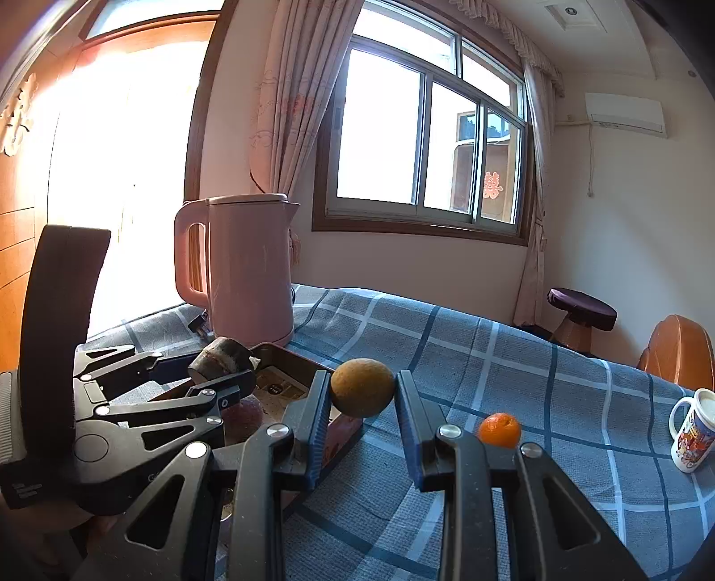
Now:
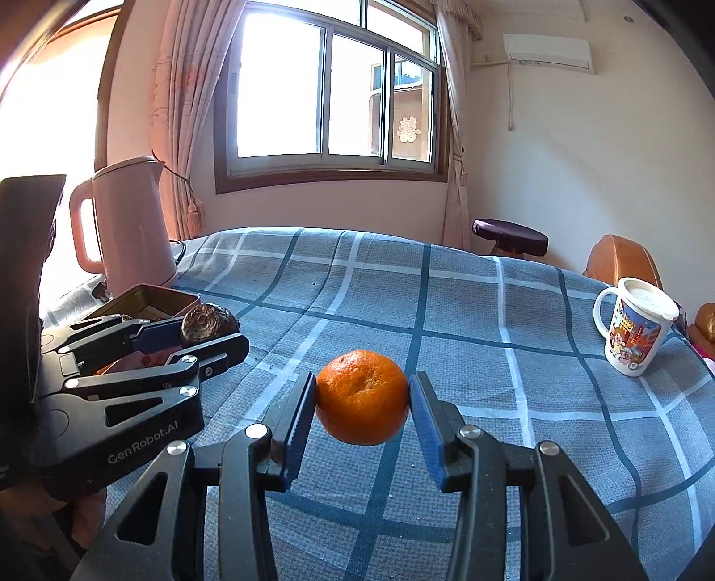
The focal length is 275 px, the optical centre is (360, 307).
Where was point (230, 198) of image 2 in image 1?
[325, 237]
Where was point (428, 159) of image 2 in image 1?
[512, 220]
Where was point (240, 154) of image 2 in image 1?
[339, 194]
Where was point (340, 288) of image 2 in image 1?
[479, 383]
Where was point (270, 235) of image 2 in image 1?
[405, 308]
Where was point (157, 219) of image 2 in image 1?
[285, 268]
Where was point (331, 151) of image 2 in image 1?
[425, 204]
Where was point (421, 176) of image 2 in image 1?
[504, 238]
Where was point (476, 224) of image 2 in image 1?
[552, 293]
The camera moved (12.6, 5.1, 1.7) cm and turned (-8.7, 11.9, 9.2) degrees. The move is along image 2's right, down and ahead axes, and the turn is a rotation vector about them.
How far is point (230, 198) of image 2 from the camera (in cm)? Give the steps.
In image 1: (325, 237)
Lens distortion: too large to triangulate
Depth ≈ 105.3 cm
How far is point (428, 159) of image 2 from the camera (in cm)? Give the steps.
In image 1: (512, 220)
Lens distortion: too large to triangulate
Depth ≈ 197.6 cm
